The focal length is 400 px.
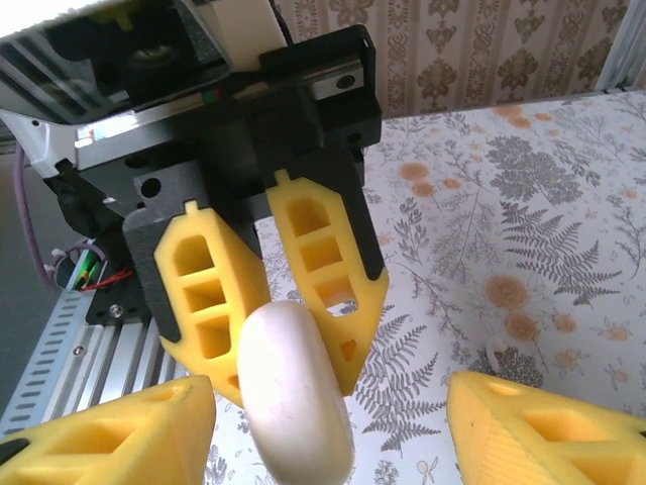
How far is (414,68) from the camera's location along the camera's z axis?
2.193 ft

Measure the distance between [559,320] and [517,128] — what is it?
336 millimetres

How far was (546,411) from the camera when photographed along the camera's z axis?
71 millimetres

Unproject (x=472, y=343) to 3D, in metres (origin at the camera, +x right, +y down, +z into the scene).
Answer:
(0.135, 0.092, 0.361)

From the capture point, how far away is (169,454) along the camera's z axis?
6.9 centimetres

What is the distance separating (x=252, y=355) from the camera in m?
0.09

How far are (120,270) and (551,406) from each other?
1.537 ft

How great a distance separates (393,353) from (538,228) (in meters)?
0.23

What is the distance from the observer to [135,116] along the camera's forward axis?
0.11 m

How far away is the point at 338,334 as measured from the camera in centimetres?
10.9

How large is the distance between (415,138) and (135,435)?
588mm

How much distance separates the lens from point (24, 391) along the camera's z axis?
0.37 meters

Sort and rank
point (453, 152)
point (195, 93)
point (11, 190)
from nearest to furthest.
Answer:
1. point (195, 93)
2. point (453, 152)
3. point (11, 190)

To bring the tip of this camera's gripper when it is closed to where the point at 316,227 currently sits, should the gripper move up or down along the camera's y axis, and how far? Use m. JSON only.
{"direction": "up", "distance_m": 0.040}

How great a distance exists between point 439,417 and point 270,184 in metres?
0.28

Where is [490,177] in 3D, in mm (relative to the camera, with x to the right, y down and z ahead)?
(217, -86, 518)

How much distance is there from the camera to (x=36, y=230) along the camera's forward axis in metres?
0.54

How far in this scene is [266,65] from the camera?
11.7 centimetres

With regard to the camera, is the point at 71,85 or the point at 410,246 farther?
the point at 410,246

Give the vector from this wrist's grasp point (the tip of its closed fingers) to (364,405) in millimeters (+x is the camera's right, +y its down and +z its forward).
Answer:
(32, 102, 238)

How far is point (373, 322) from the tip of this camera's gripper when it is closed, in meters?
0.02

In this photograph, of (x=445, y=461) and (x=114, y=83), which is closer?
(x=114, y=83)

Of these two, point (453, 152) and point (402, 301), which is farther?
point (453, 152)

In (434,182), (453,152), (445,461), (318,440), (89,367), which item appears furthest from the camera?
(453,152)

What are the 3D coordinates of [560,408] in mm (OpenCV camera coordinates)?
(43, 30, 71)

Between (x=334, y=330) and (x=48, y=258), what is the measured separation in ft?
1.73

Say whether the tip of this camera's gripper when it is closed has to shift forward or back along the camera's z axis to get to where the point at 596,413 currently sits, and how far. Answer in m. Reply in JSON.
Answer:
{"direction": "back", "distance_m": 0.025}
